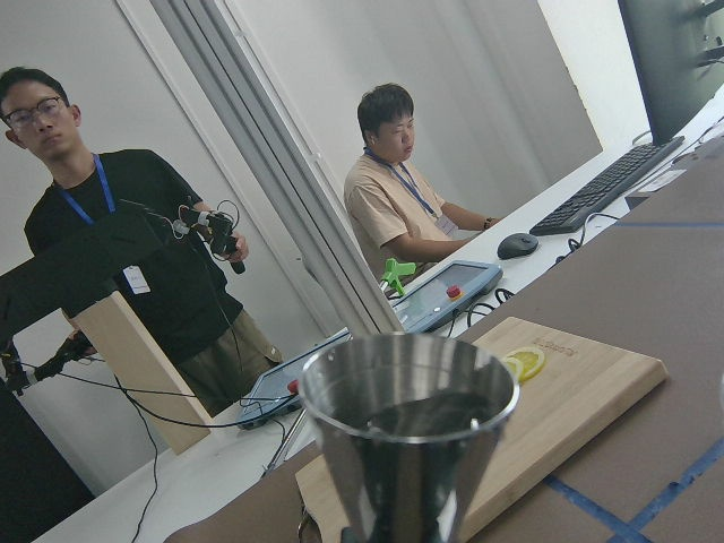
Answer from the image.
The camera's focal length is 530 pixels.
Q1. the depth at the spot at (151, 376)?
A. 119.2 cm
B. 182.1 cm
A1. A. 119.2 cm

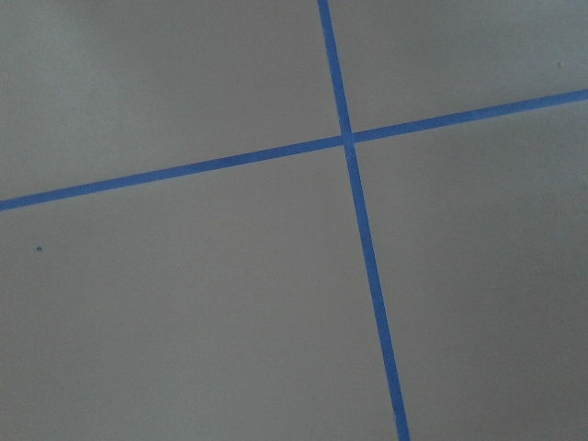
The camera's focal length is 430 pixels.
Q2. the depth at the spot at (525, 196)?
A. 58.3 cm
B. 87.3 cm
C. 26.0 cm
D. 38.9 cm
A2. D. 38.9 cm

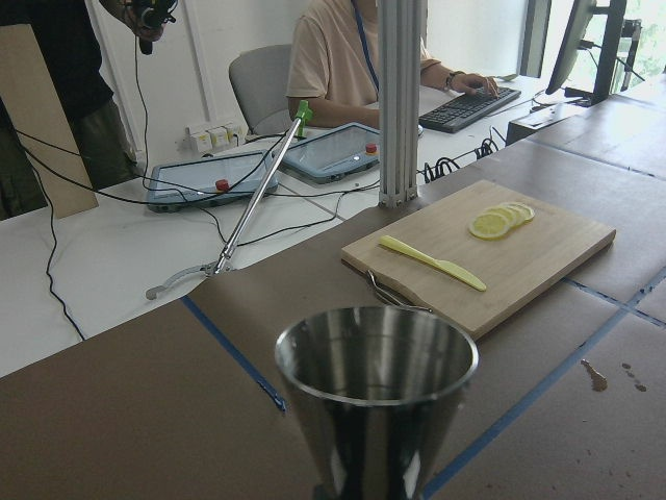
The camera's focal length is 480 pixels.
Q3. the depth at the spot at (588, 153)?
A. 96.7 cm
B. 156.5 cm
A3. A. 96.7 cm

